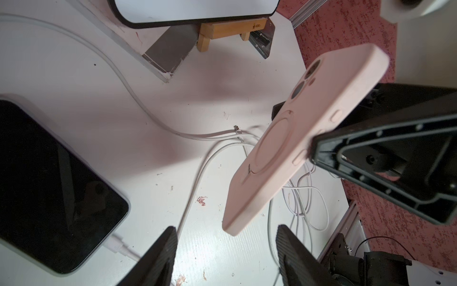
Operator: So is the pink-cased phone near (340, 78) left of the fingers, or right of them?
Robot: right
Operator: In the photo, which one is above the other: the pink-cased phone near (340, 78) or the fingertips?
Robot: the pink-cased phone near (340, 78)
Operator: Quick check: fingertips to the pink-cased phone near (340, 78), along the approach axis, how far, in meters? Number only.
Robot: 0.03
